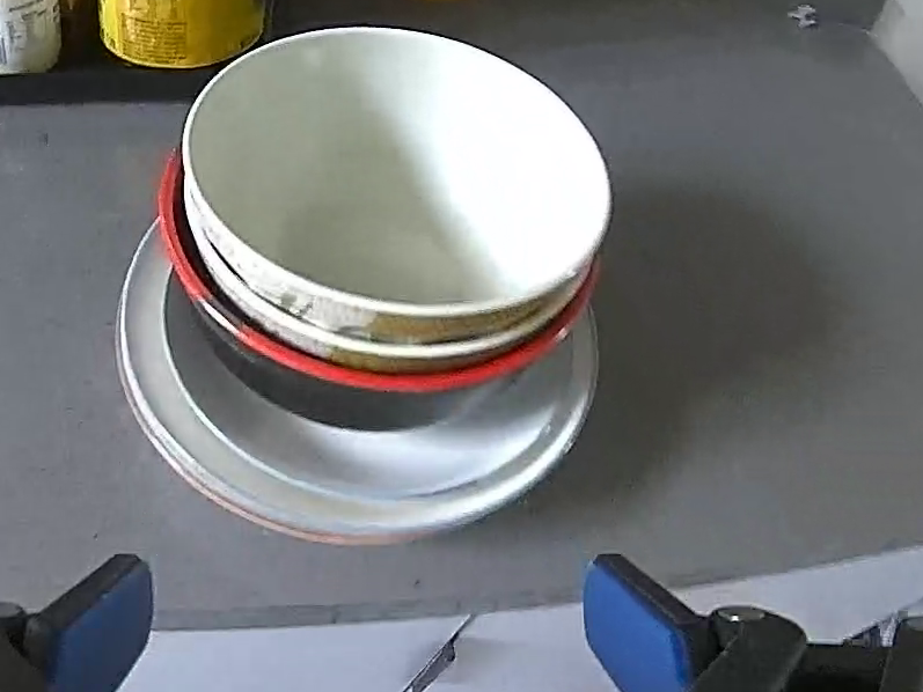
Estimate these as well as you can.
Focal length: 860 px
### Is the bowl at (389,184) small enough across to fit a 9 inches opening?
yes

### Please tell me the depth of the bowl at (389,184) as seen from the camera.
roughly 14.4 inches

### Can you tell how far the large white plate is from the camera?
roughly 12.5 inches

